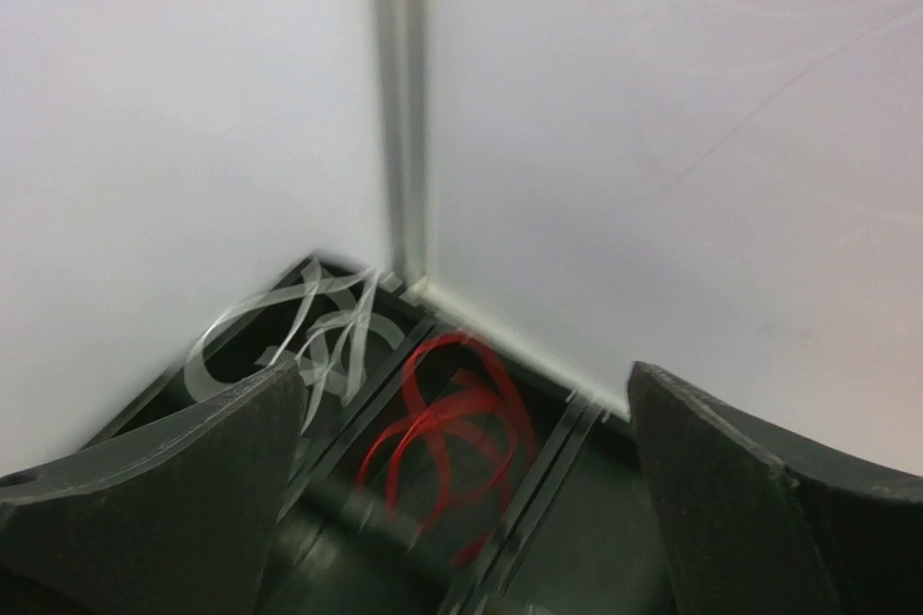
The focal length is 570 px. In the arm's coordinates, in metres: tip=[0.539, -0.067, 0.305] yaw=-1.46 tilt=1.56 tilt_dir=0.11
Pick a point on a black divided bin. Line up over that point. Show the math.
Black divided bin: at (239, 351)
Going straight down, the gripper lands at: (459, 577)
Offset right in the picture ≈ -0.163 m
Offset up in the picture ≈ 0.158 m
Picture right, in the arm's axes = (cos(yaw), sin(yaw)) = (cos(-1.46), sin(-1.46)) = (0.111, -0.994)
Picture up, in the arm's axes = (-sin(yaw), cos(yaw)) = (0.994, 0.111)
Move = offset right * picture right + offset up * picture up = -0.163 * (0.111, -0.994) + 0.158 * (0.994, 0.111) = (0.139, 0.180) m
Target = tip + move = (0.539, -0.067) + (0.139, 0.180) = (0.678, 0.113) m
Length of the move = sqrt(0.139^2 + 0.180^2) = 0.227 m
Lined up before the move (within 0.02 m)? 0.227 >= 0.02, so no
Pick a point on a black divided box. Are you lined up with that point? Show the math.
Black divided box: at (364, 572)
Going straight down, the gripper lands at: (459, 577)
Offset right in the picture ≈ -0.063 m
Offset up in the picture ≈ 0.021 m
Picture right, in the arm's axes = (cos(yaw), sin(yaw)) = (cos(-1.46), sin(-1.46)) = (0.111, -0.994)
Picture up, in the arm's axes = (-sin(yaw), cos(yaw)) = (0.994, 0.111)
Move = offset right * picture right + offset up * picture up = -0.063 * (0.111, -0.994) + 0.021 * (0.994, 0.111) = (0.014, 0.065) m
Target = tip + move = (0.539, -0.067) + (0.014, 0.065) = (0.553, -0.002) m
Length of the move = sqrt(0.014^2 + 0.065^2) = 0.066 m
Lined up (within 0.02 m)? 0.066 >= 0.02, so no
